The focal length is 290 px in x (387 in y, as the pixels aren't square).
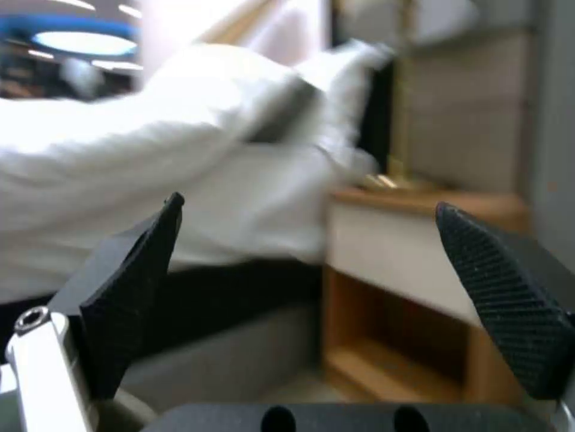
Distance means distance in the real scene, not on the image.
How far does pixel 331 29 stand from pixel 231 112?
621 millimetres

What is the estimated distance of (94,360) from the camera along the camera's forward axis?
2.92 inches

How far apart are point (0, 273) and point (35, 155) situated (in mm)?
145

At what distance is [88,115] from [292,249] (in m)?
0.491

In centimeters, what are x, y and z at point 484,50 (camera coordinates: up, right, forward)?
(33.2, 52.7, 77.1)

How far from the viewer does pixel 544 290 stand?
0.235 ft

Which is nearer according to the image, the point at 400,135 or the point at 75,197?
the point at 75,197

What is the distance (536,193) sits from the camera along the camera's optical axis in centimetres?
70.8

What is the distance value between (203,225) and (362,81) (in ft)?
2.104

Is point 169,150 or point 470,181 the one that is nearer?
point 169,150

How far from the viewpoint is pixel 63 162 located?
1.427 feet

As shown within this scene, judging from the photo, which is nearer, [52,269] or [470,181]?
[52,269]

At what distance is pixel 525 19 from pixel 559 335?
90.1cm

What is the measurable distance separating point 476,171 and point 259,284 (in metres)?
0.644

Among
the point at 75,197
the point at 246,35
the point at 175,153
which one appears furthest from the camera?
the point at 246,35

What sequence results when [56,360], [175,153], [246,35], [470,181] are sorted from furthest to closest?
[246,35]
[470,181]
[175,153]
[56,360]

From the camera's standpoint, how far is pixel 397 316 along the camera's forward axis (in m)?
1.018

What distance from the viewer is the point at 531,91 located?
70.6cm

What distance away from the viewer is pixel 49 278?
1.548 feet

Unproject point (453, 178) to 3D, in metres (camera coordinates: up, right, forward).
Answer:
(0.084, 0.489, 0.855)

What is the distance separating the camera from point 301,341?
2.974ft

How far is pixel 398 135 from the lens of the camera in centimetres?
83.3

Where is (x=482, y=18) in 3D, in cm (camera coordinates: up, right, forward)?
(39.4, 51.8, 76.8)
